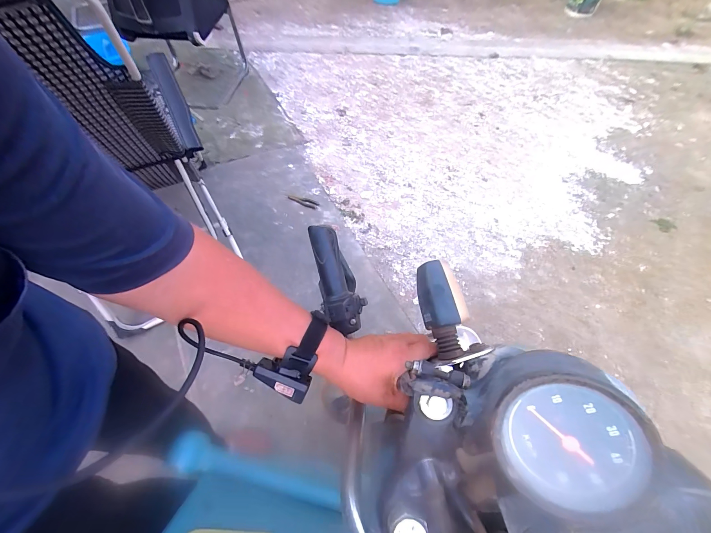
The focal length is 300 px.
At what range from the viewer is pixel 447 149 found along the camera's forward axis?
171.4 cm

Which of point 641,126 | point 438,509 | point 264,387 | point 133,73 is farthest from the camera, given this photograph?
point 641,126

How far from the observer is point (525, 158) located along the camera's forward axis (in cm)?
163.9

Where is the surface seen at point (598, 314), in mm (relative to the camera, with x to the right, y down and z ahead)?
(973, 192, 1203)

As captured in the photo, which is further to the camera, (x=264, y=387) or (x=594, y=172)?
(x=594, y=172)

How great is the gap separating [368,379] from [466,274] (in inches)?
41.93

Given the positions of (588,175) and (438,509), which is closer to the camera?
(438,509)

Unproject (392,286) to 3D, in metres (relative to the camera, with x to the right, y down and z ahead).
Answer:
(0.159, 0.086, 1.275)

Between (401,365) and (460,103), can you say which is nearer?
(401,365)

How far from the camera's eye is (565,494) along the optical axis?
0.194m

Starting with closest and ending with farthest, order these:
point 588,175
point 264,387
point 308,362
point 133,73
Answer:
point 308,362, point 133,73, point 264,387, point 588,175

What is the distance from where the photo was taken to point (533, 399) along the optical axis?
0.674 ft

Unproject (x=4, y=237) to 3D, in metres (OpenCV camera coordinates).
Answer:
(-0.205, -0.017, 0.175)

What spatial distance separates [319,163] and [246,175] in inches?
15.65

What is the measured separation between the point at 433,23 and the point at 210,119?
5.414ft

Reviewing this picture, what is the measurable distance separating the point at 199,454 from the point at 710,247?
2031 mm

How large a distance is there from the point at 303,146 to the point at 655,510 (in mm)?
1870

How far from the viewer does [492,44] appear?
2.023 meters

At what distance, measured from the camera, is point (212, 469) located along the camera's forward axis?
44.0cm

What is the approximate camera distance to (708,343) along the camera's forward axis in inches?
44.09

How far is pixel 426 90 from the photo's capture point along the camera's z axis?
6.485 feet

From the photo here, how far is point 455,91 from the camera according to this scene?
1927 mm

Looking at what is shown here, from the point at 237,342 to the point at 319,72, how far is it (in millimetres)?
2528
